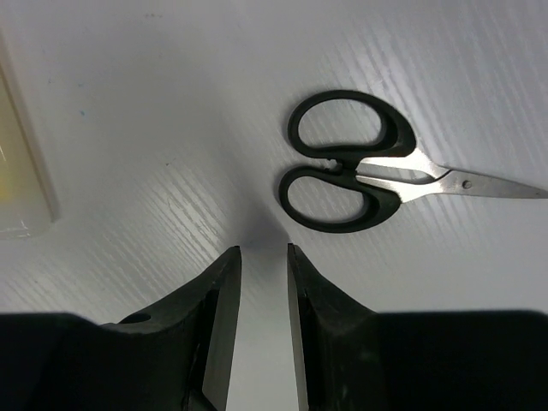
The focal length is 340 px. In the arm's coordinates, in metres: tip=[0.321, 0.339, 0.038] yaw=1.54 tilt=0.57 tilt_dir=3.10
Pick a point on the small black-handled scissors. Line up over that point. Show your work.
Small black-handled scissors: pixel (396, 150)
Where the gripper would land: (264, 246)
Offset right in the image ~ 0.055 m
Offset up in the image ~ 0.044 m
Image right, in the arm's axes = (cos(yaw), sin(yaw)) = (cos(1.54), sin(1.54)) = (0.031, 1.000)
Image up, in the arm's axes = (-sin(yaw), cos(yaw)) = (-1.000, 0.031)
Move = offset right * image right + offset up * image up = 0.055 * (0.031, 1.000) + 0.044 * (-1.000, 0.031) = (-0.042, 0.056) m
Target = tip + move = (0.321, 0.339) + (-0.042, 0.056) = (0.279, 0.395) m
Length of the move = sqrt((-0.042)**2 + 0.056**2) = 0.070 m
Lined up before moving (within 0.02 m)? 0.070 >= 0.02, so no
